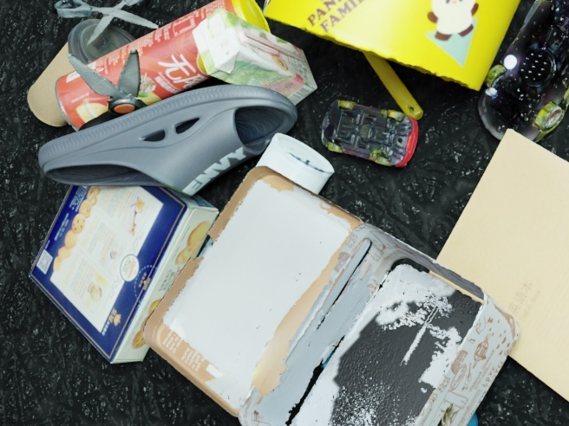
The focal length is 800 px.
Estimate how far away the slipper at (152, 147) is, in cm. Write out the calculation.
Opposite edges: (58, 181), (287, 98)
True span across the view ≈ 23.2 cm
Span in pixels = √((287 − 58)² + (181 − 98)²) = 244 px
Depth = focal length × true span / span in pixels = 800 × 23.2 / 244 = 76.1 cm
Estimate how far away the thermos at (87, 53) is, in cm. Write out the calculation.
Opposite edges: (115, 24), (39, 119)
True span across the view ≈ 14.0 cm
Span in pixels = √((115 − 39)² + (119 − 24)²) = 122 px
Depth = focal length × true span / span in pixels = 800 × 14.0 / 122 = 91.8 cm
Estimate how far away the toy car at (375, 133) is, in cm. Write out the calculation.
Opposite edges: (322, 123), (417, 144)
True span across the view ≈ 8.7 cm
Span in pixels = √((417 − 322)² + (144 − 123)²) = 97 px
Depth = focal length × true span / span in pixels = 800 × 8.7 / 97 = 71.8 cm
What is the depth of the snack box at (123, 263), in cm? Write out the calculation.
Opposite edges: (196, 198), (112, 363)
True span across the view ≈ 19.8 cm
Span in pixels = √((196 − 112)² + (363 − 198)²) = 185 px
Depth = focal length × true span / span in pixels = 800 × 19.8 / 185 = 85.6 cm
